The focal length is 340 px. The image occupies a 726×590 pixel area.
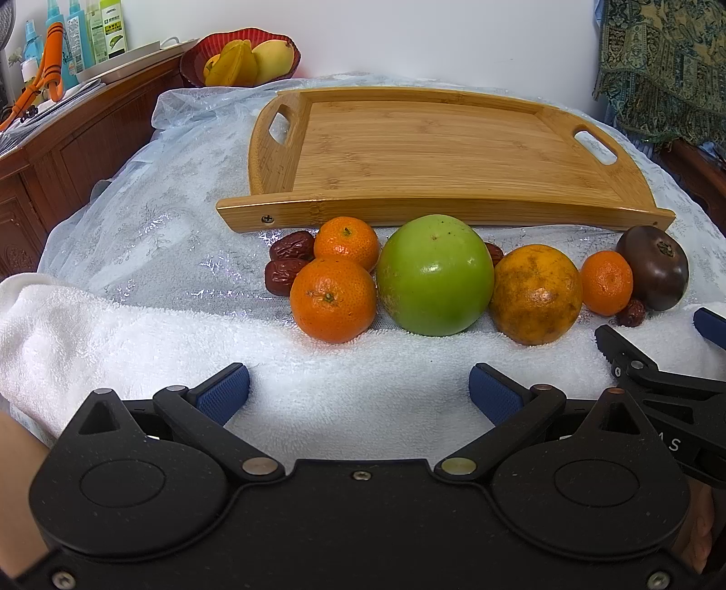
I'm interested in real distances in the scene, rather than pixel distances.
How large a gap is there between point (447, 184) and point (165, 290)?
0.675 feet

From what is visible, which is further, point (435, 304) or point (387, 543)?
point (435, 304)

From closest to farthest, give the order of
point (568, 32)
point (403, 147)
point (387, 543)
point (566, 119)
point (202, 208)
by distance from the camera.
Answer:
point (387, 543) < point (202, 208) < point (403, 147) < point (566, 119) < point (568, 32)

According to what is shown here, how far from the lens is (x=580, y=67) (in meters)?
0.557

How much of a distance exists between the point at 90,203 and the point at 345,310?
0.352 m

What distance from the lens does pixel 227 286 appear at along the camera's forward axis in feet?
0.605

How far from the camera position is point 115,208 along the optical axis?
26.0 cm

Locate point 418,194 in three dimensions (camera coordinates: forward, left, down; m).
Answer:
(0.196, -0.034, -0.055)

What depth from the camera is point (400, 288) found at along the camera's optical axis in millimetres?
147

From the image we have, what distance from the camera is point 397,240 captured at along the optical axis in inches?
5.98

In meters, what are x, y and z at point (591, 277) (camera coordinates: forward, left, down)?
(0.170, -0.139, -0.005)

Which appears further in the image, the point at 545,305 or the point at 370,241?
the point at 370,241

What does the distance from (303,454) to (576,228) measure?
23.2 centimetres

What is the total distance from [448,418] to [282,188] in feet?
0.580

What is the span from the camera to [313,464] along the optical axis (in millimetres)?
62

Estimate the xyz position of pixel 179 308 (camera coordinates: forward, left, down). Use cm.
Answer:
(17.2, 10.3, 1.3)

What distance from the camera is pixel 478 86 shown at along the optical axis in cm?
63.4

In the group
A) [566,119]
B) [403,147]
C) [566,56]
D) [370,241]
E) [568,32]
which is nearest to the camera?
[370,241]

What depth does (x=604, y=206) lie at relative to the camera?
0.200 metres

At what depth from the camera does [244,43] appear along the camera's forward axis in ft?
1.251

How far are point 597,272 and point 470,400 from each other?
116 mm

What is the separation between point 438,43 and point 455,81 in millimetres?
96
